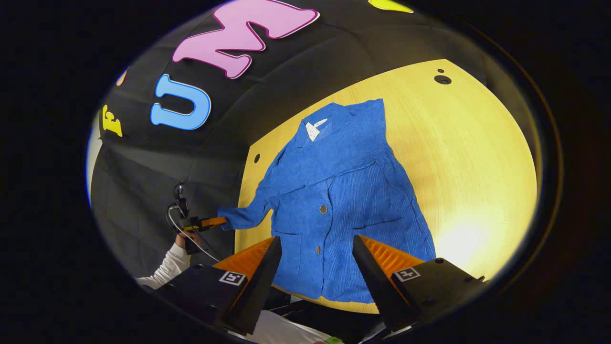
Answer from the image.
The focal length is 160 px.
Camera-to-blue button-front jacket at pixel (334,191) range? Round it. ~14 inches
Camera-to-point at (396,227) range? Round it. ~9 inches
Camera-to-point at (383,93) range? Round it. ~14 inches
